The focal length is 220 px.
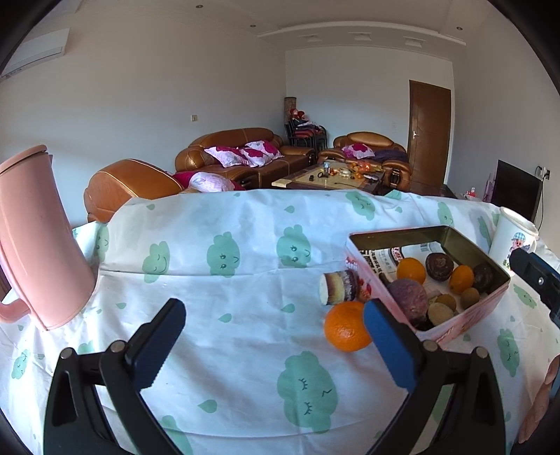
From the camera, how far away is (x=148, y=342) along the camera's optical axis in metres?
0.065

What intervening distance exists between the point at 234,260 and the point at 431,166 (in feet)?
14.971

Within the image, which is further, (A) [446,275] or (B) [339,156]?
(B) [339,156]

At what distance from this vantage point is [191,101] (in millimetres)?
2199

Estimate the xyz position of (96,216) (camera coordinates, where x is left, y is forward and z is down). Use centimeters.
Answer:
(140.0, 125.6, -18.0)

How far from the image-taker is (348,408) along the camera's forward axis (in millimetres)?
113

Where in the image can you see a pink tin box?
[465, 315]

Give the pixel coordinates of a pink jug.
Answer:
(38, 245)

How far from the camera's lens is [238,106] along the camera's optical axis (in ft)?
9.554

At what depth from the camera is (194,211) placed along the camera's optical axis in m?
0.292

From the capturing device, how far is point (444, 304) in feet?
0.491

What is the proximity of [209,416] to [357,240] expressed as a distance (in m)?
0.239

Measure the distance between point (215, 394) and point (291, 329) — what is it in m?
0.091

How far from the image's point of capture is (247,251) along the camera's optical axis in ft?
0.916

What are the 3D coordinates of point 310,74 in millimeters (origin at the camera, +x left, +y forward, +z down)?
(-772, 3443, -3459)

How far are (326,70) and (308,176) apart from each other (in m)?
3.303

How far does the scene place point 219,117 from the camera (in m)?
2.687

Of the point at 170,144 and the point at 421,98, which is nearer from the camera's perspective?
the point at 170,144

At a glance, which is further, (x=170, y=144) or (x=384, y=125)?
(x=384, y=125)
